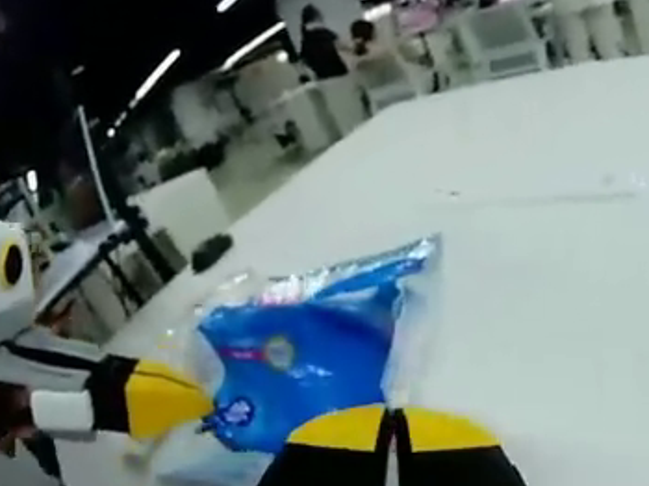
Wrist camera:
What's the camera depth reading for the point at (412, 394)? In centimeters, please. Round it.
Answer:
26
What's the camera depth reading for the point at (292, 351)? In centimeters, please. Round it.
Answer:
18
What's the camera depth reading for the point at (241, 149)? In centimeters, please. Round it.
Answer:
509
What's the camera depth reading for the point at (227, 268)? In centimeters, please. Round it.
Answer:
65
